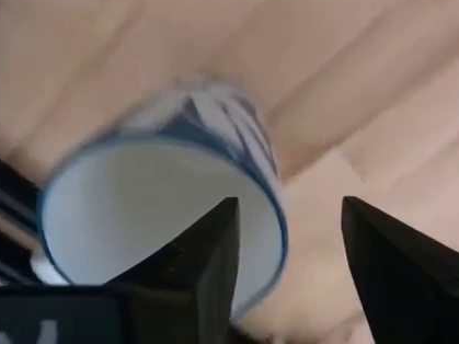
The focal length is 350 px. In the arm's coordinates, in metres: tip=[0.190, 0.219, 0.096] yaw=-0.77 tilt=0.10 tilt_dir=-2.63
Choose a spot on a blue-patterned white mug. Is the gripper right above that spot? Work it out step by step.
Blue-patterned white mug: pixel (160, 207)
Where the gripper would land: (285, 97)
Offset right in the picture ≈ -0.042 m
Offset up in the picture ≈ -0.001 m
Picture right, in the arm's axes = (cos(yaw), sin(yaw)) = (cos(-0.77), sin(-0.77)) = (0.718, -0.696)
Picture up, in the arm's axes = (-sin(yaw), cos(yaw)) = (0.696, 0.718)
Move = offset right × picture right + offset up × picture up = -0.042 × (0.718, -0.696) + (-0.001) × (0.696, 0.718) = (-0.031, 0.029) m
Target = tip + move = (0.190, 0.219) + (-0.031, 0.029) = (0.159, 0.248) m
Length of the move = √((-0.031)² + 0.029²) = 0.042 m
Lined up (within 0.02 m)? 0.042 ≥ 0.02, so no
